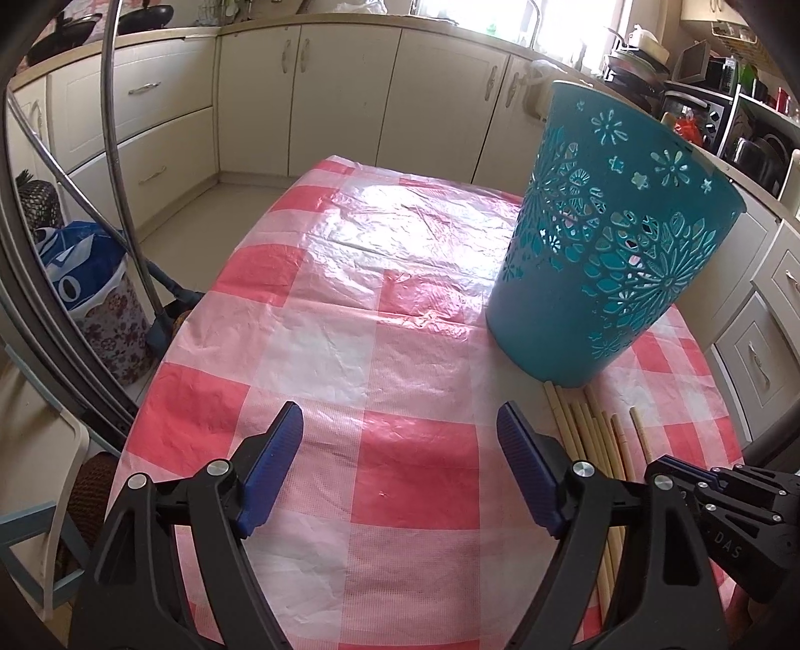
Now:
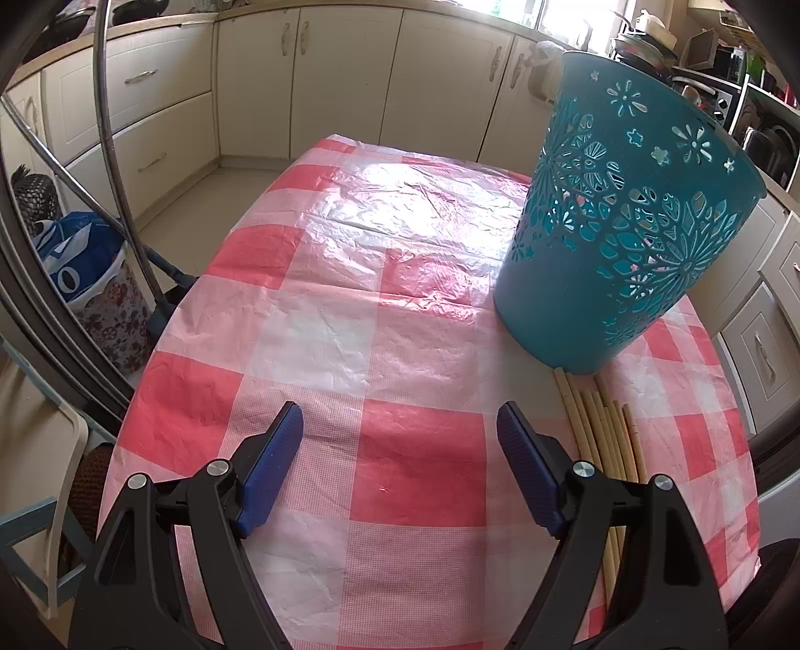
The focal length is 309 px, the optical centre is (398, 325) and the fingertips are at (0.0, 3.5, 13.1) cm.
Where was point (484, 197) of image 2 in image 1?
[478, 218]
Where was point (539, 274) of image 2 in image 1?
[528, 292]
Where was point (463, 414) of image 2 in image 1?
[456, 425]
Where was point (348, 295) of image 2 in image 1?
[348, 313]
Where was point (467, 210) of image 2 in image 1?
[462, 231]
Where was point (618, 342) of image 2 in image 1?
[604, 356]
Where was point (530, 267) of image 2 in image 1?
[520, 286]
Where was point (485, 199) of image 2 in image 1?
[479, 220]
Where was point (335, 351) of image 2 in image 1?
[337, 366]
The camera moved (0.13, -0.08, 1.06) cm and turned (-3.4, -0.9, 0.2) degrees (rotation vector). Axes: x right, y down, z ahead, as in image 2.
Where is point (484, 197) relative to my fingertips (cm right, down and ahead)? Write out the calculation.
Match in image 1: (478, 218)
Lens distortion: small
Without the rotation = (478, 218) rotated by (3.4, 0.9, -0.2) degrees = (485, 196)
Shift in x = 485 − 484 = 1 px, too small to triangulate
Depth ≈ 29.6 cm
Right of the camera ≈ 9.0 cm
Down from the camera ≈ -13.5 cm
Offset = (right, down, depth) − fingertips = (9.0, -13.5, 29.6) − (0.0, 3.5, 13.1) = (9.0, -17.0, 16.5) cm
Between the fingers? no
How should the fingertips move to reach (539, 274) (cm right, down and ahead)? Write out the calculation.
Match in image 1: (528, 292)
Lens distortion: small
Without the rotation = (528, 292) rotated by (3.4, 0.9, -0.2) degrees = (535, 273)
Shift in x = 535 − 539 = -4 px, too small to triangulate
Depth ≈ 14.6 cm
Right of the camera ≈ 7.3 cm
Down from the camera ≈ -2.6 cm
Offset = (right, down, depth) − fingertips = (7.3, -2.6, 14.6) − (0.0, 3.5, 13.1) = (7.3, -6.1, 1.5) cm
Between the fingers? no
